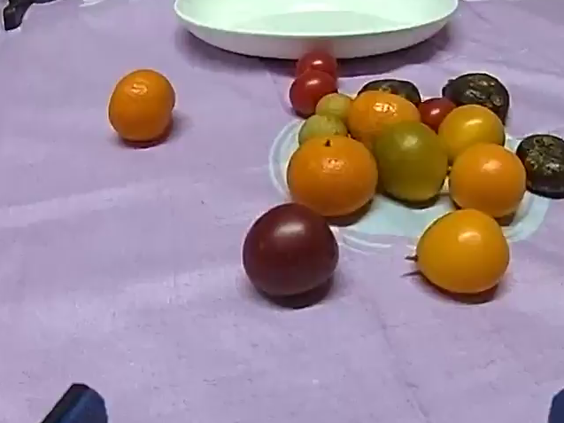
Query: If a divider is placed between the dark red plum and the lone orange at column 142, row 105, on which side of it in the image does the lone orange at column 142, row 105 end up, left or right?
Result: left
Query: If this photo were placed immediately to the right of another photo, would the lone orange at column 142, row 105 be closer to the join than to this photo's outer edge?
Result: yes
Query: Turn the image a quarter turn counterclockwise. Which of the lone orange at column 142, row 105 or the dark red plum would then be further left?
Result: the lone orange
